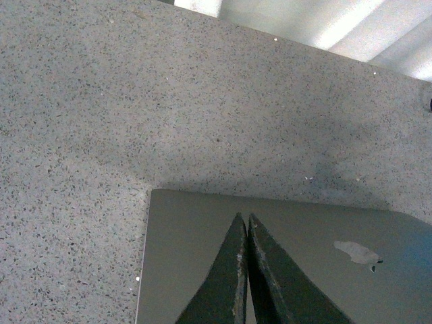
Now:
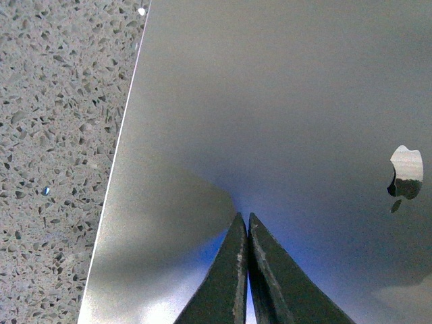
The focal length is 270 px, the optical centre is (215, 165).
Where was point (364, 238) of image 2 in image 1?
out of view
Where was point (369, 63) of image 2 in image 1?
hidden
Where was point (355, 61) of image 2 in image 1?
hidden
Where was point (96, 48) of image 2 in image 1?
[122, 287]
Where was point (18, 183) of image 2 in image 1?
out of view
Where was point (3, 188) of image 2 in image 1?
out of view
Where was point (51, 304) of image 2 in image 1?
out of view
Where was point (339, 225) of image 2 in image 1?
out of view
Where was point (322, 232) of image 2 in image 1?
out of view
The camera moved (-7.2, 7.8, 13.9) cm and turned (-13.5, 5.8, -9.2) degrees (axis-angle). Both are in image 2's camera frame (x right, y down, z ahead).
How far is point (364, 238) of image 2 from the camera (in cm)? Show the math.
Match in image 1: out of view, so can't triangulate
Depth by eye ≈ 12.1 cm
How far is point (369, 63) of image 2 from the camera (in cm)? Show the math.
Match in image 1: hidden, so can't triangulate
Depth by eye ≈ 12.2 cm
